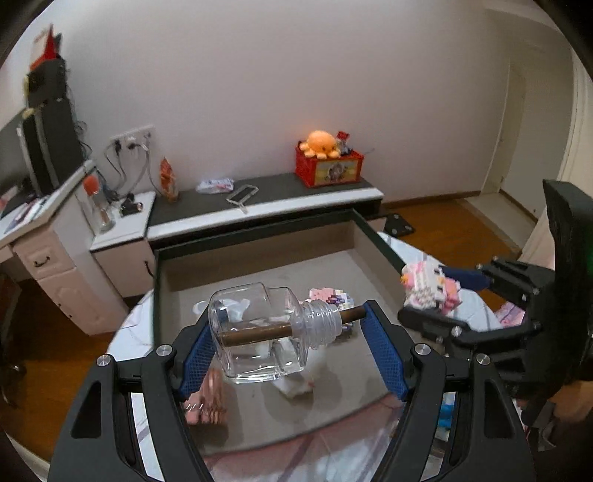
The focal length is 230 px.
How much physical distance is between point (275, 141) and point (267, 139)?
5.2 centimetres

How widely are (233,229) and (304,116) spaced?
0.714 meters

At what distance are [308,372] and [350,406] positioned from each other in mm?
77

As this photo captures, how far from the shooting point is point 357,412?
0.556 feet

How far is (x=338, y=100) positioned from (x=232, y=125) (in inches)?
23.96

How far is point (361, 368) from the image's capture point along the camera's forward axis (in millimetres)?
205

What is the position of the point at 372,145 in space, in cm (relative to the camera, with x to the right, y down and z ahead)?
(54.6, -65.8, 135.9)

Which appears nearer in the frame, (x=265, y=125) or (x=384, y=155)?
(x=265, y=125)

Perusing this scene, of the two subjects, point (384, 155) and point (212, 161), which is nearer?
point (212, 161)

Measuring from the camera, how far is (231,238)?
0.918ft

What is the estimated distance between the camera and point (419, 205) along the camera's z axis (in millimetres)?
1895

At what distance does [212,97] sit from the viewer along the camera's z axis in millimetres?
875

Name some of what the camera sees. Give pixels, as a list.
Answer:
- clear glass bottle [259,334]

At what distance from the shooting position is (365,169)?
146.7 cm

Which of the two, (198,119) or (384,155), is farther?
(384,155)

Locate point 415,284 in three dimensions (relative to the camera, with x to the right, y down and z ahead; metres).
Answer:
(0.089, 0.029, 0.144)

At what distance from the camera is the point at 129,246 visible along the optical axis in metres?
0.785

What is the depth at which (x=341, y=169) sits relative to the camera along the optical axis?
114.3 centimetres
